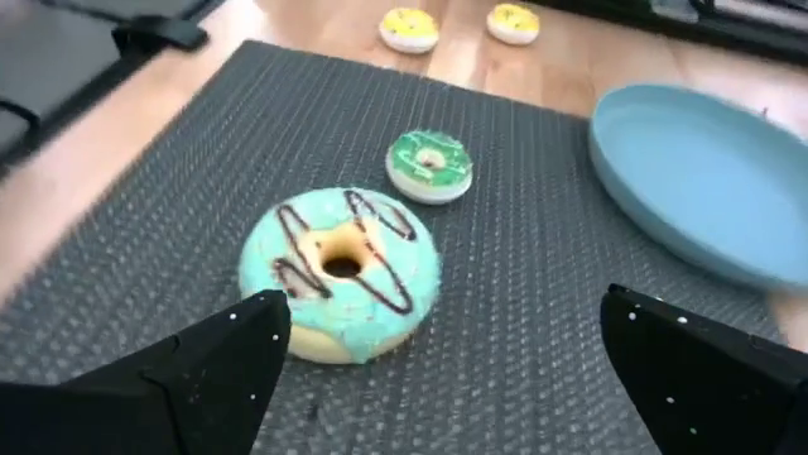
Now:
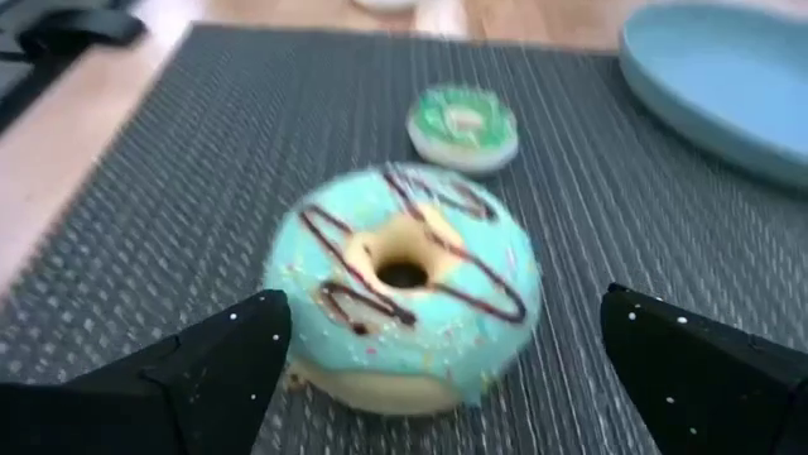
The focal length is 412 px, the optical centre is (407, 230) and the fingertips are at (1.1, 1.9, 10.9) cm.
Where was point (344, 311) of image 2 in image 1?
[285, 279]
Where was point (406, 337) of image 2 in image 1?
[320, 305]
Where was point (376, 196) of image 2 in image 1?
[333, 207]
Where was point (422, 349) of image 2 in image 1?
[328, 314]
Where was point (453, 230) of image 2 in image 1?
[382, 242]
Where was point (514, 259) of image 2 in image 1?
[418, 271]
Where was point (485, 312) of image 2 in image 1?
[380, 301]
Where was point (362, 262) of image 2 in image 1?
[311, 251]
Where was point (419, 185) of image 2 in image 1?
[368, 205]
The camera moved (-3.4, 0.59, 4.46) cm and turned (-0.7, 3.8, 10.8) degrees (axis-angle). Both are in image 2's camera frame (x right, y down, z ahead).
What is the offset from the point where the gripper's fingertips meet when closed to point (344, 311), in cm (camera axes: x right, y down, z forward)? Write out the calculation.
Match in image 1: (285, 279)
Lens distortion: small
Without the rotation = (285, 279) rotated by (0.7, -3.8, -10.8) degrees = (266, 300)
Disparity in x = 266 − 344 = -78 px
Pixels from centre = 266 − 407 = -141 px
Depth = (focal length × move right − pixels from centre × move ahead) / disparity = (412 × (-3.4) − (-141) × 4.46) / (-78) = (-1400.8 − (-628.86)) / (-78) = -771.94 / (-78) = 9.9 cm
Right of the camera = (x − centre x) × depth / focal length = (344 − 407) × 9.9 / 412 = -1.5 cm
Down from the camera = (y − centre y) × depth / focal length = (311 − 230) × 9.9 / 412 = 1.9 cm
Offset = (right, down, depth) − fingertips = (-1.5, 1.9, 9.9) − (1.1, 1.9, 10.9) = (-2.6, 0.0, -1.0) cm
If I closed now, would that point be between the fingertips? maybe
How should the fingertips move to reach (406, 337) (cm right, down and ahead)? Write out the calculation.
Match in image 1: (320, 305)
Lens distortion: small
Without the rotation = (320, 305) rotated by (0.7, -3.8, -10.8) degrees = (307, 319)
Disparity in x = 307 − 406 = -99 px
Pixels from centre = 307 − 407 = -100 px
Depth = (focal length × move right − pixels from centre × move ahead) / disparity = (412 × (-3.4) − (-100) × 4.46) / (-99) = (-1400.8 − (-446)) / (-99) = -954.8 / (-99) = 9.6 cm
Right of the camera = (x − centre x) × depth / focal length = (406 − 407) × 9.6 / 412 = 0.0 cm
Down from the camera = (y − centre y) × depth / focal length = (337 − 230) × 9.6 / 412 = 2.5 cm
Offset = (right, down, depth) − fingertips = (0.0, 2.5, 9.6) − (1.1, 1.9, 10.9) = (-1.1, 0.6, -1.3) cm
If I closed now, would that point be between the fingertips? yes
